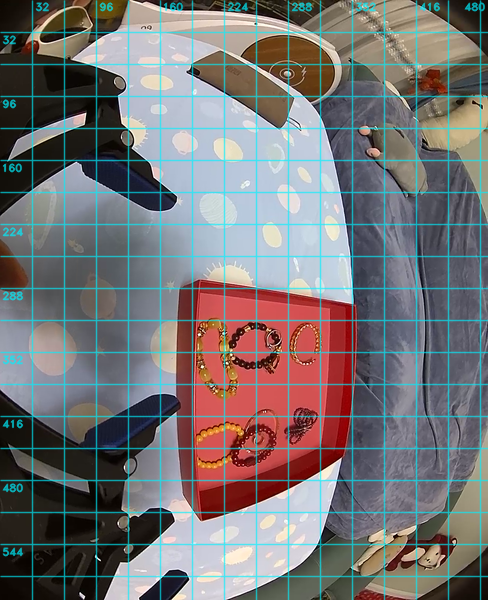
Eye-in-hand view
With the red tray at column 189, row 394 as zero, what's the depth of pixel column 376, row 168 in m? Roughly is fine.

0.55

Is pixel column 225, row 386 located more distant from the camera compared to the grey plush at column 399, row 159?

nope

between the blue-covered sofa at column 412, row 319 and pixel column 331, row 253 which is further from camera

blue-covered sofa at column 412, row 319

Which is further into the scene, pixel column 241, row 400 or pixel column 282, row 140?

pixel column 282, row 140

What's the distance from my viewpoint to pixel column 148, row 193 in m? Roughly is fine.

0.09

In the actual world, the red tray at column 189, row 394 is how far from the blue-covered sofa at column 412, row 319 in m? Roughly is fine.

0.86

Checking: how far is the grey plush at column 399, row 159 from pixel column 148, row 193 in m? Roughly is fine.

1.07

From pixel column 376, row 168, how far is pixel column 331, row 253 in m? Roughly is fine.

0.71

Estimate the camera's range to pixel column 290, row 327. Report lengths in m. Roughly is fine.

0.29

